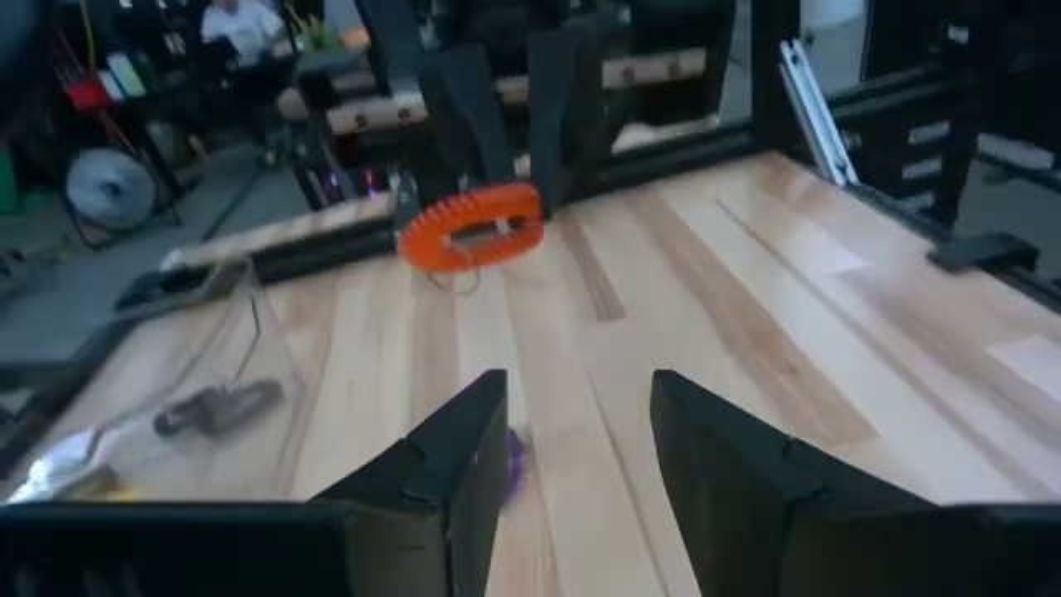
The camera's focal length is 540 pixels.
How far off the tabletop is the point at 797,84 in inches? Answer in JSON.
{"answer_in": 2.9}

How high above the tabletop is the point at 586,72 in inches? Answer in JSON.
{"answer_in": 7.9}

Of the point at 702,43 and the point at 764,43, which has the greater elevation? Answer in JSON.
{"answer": "point at 702,43"}

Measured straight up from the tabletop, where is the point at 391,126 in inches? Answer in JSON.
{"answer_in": 7.8}

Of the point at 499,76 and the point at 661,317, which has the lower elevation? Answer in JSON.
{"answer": "point at 661,317"}

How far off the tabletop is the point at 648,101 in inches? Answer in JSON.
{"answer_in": 7.1}

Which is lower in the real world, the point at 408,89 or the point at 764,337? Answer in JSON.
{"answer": "point at 764,337"}

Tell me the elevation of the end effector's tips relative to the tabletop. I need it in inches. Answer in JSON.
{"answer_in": 7.0}

